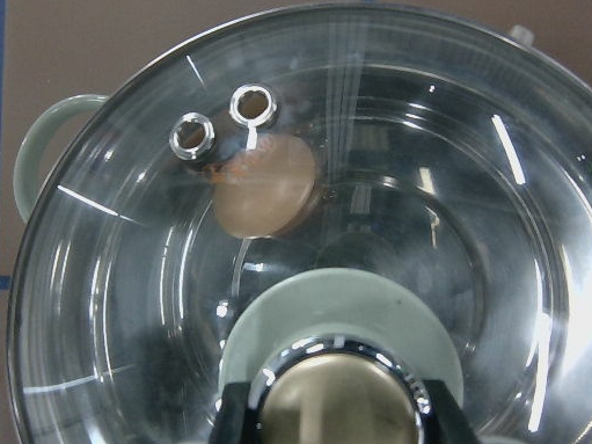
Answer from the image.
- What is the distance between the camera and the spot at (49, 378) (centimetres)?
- It's about 20.1 cm away.
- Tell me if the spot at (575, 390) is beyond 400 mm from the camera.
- no
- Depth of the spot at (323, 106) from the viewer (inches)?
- 8.7 in.
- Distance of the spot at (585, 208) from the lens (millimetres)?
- I'd say 197 mm.
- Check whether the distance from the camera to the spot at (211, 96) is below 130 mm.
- no
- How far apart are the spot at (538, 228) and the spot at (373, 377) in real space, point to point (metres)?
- They're about 0.136 m apart.
